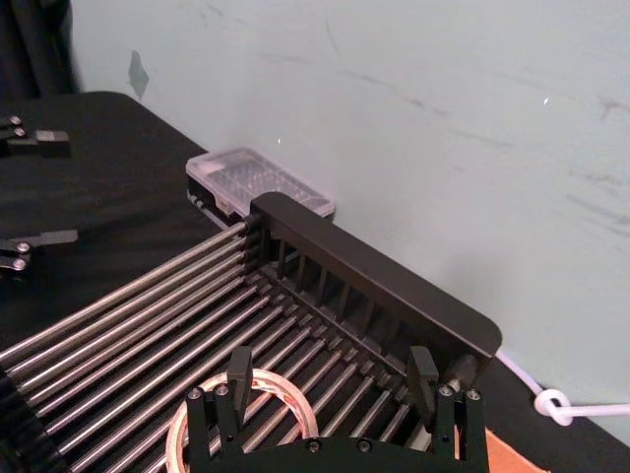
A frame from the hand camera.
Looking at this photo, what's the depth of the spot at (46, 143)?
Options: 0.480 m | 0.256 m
0.256 m
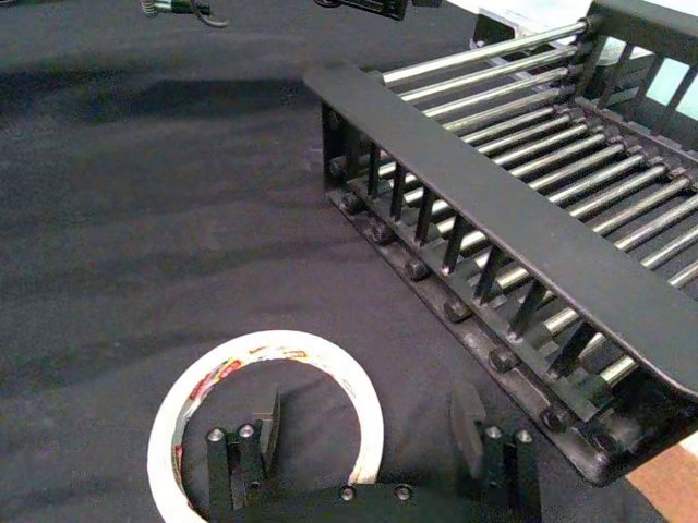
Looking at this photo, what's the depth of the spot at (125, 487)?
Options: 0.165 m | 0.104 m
0.165 m
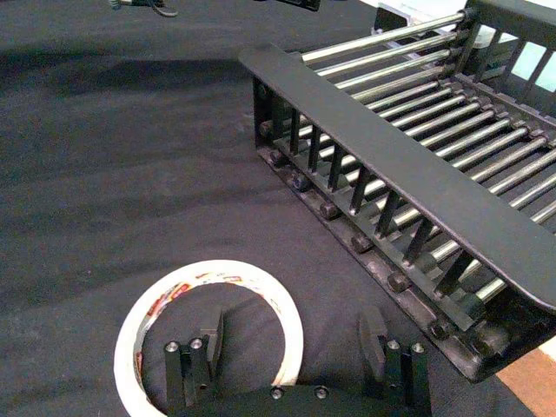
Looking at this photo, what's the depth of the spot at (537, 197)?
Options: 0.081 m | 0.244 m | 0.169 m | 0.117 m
0.244 m
